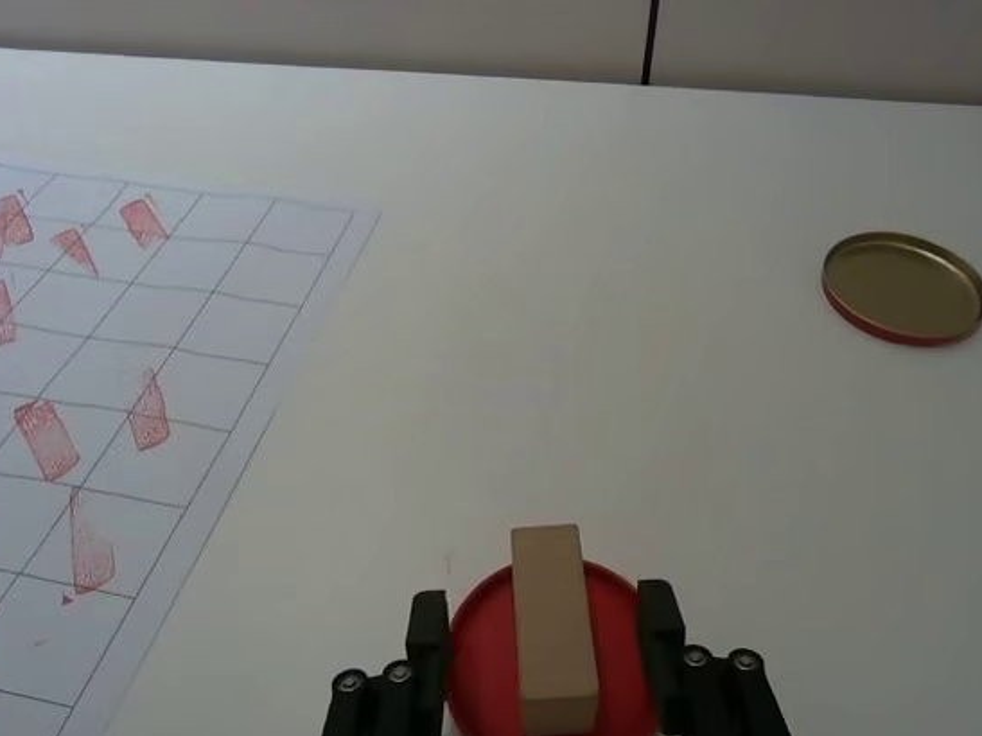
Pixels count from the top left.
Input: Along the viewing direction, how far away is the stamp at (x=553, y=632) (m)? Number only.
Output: 0.173
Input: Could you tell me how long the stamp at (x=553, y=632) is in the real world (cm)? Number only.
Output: 5.0
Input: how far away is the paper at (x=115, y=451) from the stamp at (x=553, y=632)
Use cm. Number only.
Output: 17.5
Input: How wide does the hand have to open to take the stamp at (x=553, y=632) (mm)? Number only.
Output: 19
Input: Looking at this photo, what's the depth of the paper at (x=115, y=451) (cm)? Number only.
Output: 24.9
